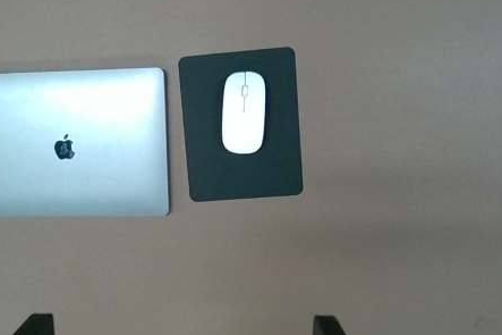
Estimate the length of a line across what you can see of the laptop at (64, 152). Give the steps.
Physical size ≈ 21.1 cm
Opposite edges: (62, 71), (67, 216)
Apparent size = √((67 − 62)² + (216 − 71)²) = 145 px
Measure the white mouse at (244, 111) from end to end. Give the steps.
Physical size ≈ 11.3 cm
Opposite edges: (244, 72), (244, 153)
Apparent size = 153 − 72 = 81 px
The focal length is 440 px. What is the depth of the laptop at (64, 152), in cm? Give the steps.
Depth = focal length × physical size ÷ apparent size = 440 × 21.1 ÷ 145 = 64.0 cm
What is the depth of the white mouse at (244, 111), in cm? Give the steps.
Depth = focal length × physical size ÷ apparent size = 440 × 11.3 ÷ 81 = 61.4 cm
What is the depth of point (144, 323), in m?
0.674
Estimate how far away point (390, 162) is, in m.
0.620
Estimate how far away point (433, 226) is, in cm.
62.6
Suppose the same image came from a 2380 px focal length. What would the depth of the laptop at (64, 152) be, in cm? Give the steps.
Depth = focal length × physical size ÷ apparent size = 2380 × 21.1 ÷ 145 = 346.3 cm
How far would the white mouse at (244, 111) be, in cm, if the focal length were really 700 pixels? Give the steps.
Depth = focal length × physical size ÷ apparent size = 700 × 11.3 ÷ 81 = 97.7 cm
